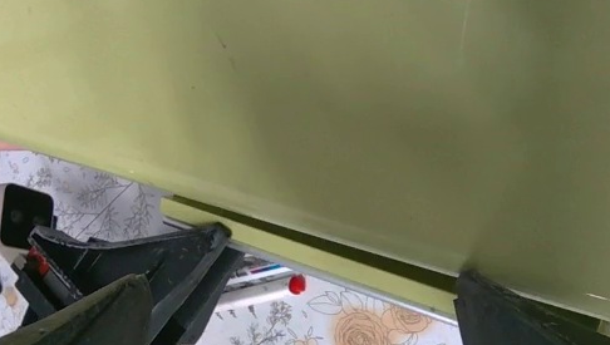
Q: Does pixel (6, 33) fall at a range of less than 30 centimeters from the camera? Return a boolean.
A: true
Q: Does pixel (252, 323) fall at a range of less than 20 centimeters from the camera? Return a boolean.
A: false
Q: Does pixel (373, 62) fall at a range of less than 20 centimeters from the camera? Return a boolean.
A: true
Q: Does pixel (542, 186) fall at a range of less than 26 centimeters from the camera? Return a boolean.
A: true
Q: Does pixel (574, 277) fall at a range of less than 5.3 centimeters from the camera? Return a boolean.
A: false
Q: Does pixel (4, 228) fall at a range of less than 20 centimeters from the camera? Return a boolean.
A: false
